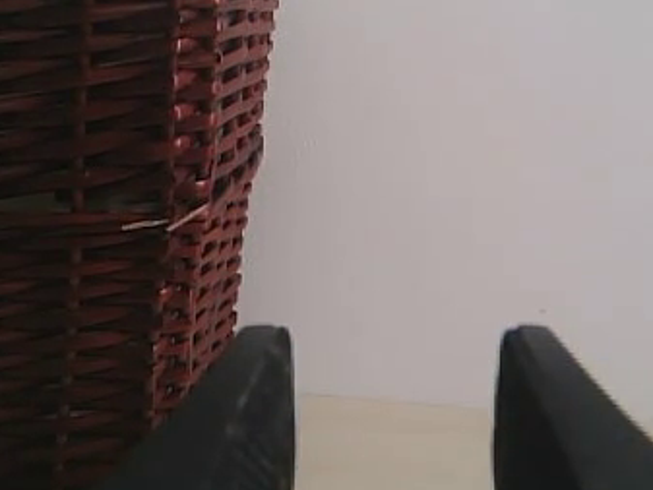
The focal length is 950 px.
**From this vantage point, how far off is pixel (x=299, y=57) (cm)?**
It's 63.3 cm away.

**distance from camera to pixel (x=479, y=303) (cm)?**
Maybe 68.1 cm.

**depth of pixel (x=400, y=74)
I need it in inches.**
Looks like 24.8 in.

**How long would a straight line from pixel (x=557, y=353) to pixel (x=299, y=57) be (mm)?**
Just about 546 mm.

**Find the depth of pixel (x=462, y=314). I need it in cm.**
I'd estimate 68.5 cm.

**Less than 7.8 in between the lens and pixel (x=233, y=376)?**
Yes

